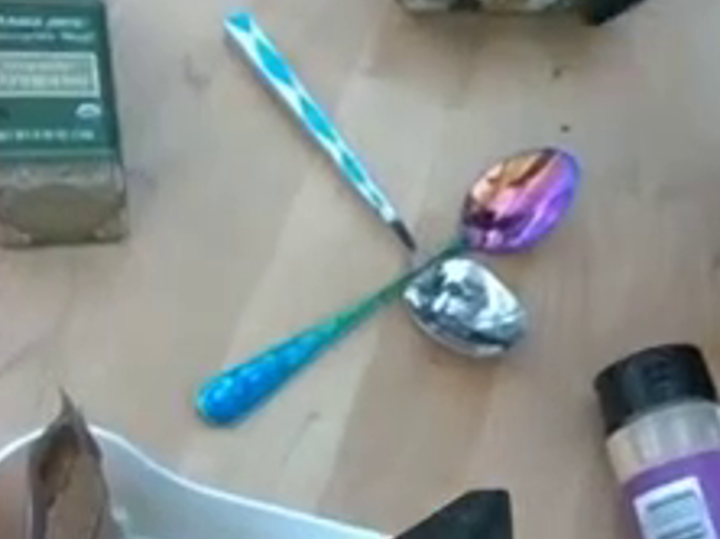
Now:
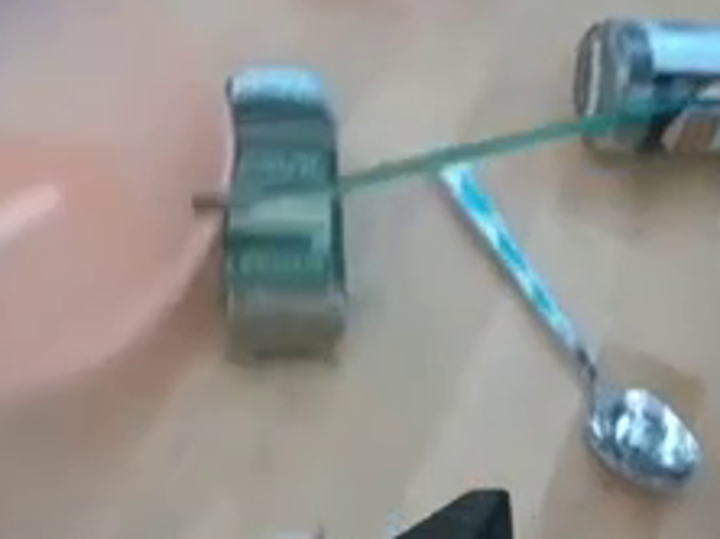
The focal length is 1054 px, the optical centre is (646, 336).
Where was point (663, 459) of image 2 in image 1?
[486, 327]
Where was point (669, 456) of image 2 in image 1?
[492, 323]
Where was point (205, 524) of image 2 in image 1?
out of view
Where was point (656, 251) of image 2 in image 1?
[477, 114]
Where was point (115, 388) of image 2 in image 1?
out of view
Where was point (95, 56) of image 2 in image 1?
out of view
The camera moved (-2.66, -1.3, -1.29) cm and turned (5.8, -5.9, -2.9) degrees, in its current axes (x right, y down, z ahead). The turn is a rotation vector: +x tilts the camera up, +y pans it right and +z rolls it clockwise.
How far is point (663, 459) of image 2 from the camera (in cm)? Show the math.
Match in image 1: (486, 327)
Lens distortion: small
Without the rotation = (486, 327) rotated by (-5.8, 5.9, 2.9) degrees = (593, 428)
Parallax in x = 593 − 663 = -70 px
Pixels from centre = 593 − 646 = -53 px
Depth = (focal length × move right − pixels from centre × move ahead) ÷ parallax = (1054 × (-2.66) − (-53) × (-1.29)) ÷ (-70) = (-2803.64 − 68.37) ÷ (-70) = -2872.01 ÷ (-70) = 41.0 cm
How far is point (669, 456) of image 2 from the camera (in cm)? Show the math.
Match in image 1: (492, 323)
Lens distortion: small
Without the rotation = (492, 323) rotated by (-5.8, 5.9, 2.9) degrees = (599, 425)
Parallax in x = 599 − 669 = -70 px
Pixels from centre = 599 − 646 = -47 px
Depth = (focal length × move right − pixels from centre × move ahead) ÷ parallax = (1054 × (-2.66) − (-47) × (-1.29)) ÷ (-70) = (-2803.64 − 60.63) ÷ (-70) = -2864.27 ÷ (-70) = 40.9 cm
